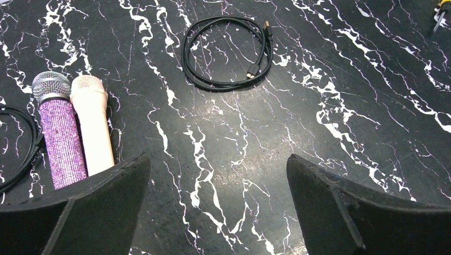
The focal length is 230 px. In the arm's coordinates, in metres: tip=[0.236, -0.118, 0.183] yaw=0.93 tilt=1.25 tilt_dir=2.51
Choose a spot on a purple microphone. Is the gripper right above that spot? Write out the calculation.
Purple microphone: at (50, 87)
Spot straight below the gripper: (223, 189)
Error right in the image ~ -0.246 m
Error up in the image ~ 0.136 m
Image right, in the arm's axes = (cos(yaw), sin(yaw)) = (cos(0.93), sin(0.93)) = (0.598, 0.802)
Image up, in the arm's axes = (-sin(yaw), cos(yaw)) = (-0.802, 0.598)
Move = error right * image right + error up * image up = -0.246 * (0.598, 0.802) + 0.136 * (-0.802, 0.598) = (-0.256, -0.116) m
New position = tip + move = (0.236, -0.118) + (-0.256, -0.116) = (-0.020, -0.234) m
Distance to move = sqrt((-0.256)**2 + (-0.116)**2) = 0.281 m
Lined up (within 0.02 m)? 0.281 >= 0.02, so no
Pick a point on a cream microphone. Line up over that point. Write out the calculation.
Cream microphone: at (88, 95)
Spot straight below the gripper: (223, 189)
Error right in the image ~ -0.190 m
Error up in the image ~ 0.125 m
Image right, in the arm's axes = (cos(yaw), sin(yaw)) = (cos(0.93), sin(0.93)) = (0.598, 0.802)
Image up, in the arm's axes = (-sin(yaw), cos(yaw)) = (-0.802, 0.598)
Move = error right * image right + error up * image up = -0.190 * (0.598, 0.802) + 0.125 * (-0.802, 0.598) = (-0.214, -0.078) m
New position = tip + move = (0.236, -0.118) + (-0.214, -0.078) = (0.022, -0.196) m
Distance to move = sqrt((-0.214)**2 + (-0.078)**2) = 0.228 m
Lined up already (within 0.02 m)? 0.228 >= 0.02, so no
